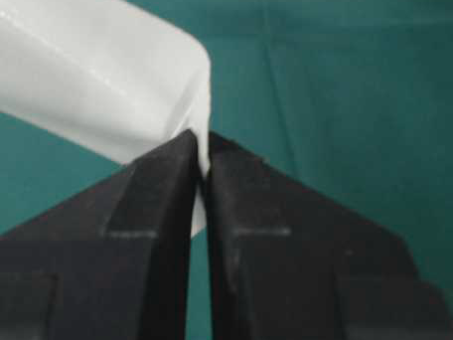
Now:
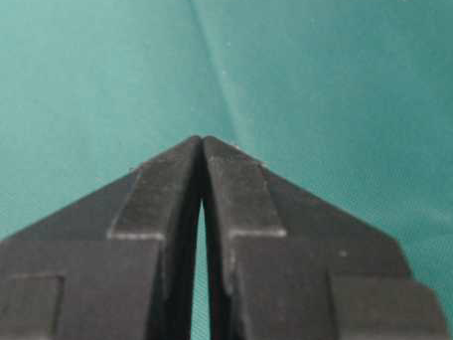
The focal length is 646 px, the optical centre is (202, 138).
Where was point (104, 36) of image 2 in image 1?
hidden
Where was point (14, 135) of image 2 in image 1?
hidden
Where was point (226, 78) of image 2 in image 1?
hidden
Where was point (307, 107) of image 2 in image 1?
hidden
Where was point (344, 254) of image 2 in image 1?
on the gripper
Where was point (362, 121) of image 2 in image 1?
hidden
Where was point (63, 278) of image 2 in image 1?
on the gripper
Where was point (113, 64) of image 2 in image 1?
hidden
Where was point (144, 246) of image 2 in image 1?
on the gripper
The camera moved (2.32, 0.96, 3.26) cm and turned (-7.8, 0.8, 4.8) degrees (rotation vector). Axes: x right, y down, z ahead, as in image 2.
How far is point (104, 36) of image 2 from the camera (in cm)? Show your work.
Match in image 1: hidden, so can't triangulate
Depth by eye ≈ 31.2 cm
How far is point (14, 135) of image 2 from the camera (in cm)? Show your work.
Match in image 1: hidden, so can't triangulate
Depth by eye ≈ 28.1 cm
